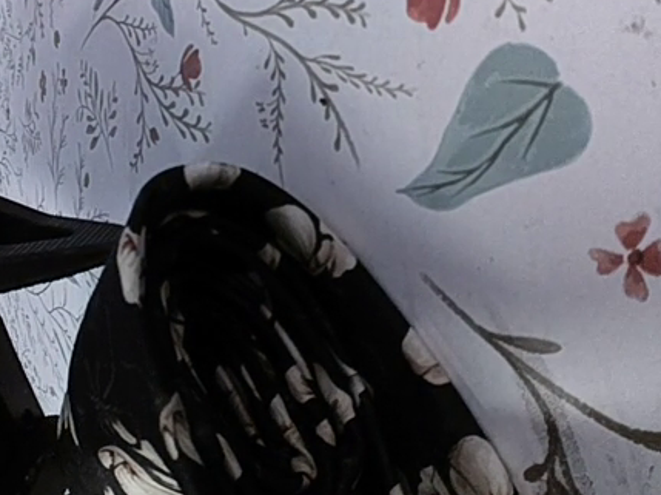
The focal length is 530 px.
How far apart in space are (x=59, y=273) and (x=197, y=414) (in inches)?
2.62

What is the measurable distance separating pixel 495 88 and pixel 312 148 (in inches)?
1.64

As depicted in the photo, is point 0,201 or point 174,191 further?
point 0,201

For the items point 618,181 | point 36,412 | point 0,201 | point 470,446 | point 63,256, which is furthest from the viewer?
point 36,412

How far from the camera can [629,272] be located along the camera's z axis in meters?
0.062

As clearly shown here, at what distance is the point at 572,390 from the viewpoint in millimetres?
70

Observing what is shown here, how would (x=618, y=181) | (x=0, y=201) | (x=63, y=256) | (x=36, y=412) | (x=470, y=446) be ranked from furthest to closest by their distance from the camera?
(x=36, y=412) > (x=0, y=201) > (x=63, y=256) > (x=470, y=446) > (x=618, y=181)

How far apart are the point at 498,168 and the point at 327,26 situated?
44 millimetres

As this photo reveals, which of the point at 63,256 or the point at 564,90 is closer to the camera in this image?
the point at 564,90

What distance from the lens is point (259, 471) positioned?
0.084m

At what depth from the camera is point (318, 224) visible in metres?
0.098

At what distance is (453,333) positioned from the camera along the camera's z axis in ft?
0.278

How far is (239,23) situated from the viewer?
11.3cm

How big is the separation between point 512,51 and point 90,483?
0.112 m

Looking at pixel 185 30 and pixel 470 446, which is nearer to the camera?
pixel 470 446

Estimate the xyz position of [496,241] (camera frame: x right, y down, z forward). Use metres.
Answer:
(0.025, -0.001, 0.077)

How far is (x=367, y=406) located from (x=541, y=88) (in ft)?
0.193

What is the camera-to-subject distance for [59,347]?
0.304 metres

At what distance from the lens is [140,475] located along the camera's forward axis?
0.085 meters

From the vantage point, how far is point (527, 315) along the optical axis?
0.074 meters

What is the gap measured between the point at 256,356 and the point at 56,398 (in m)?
0.334

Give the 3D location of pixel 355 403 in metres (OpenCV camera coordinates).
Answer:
(0.005, 0.027, 0.090)

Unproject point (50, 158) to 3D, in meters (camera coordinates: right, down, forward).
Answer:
(-0.151, -0.049, 0.254)
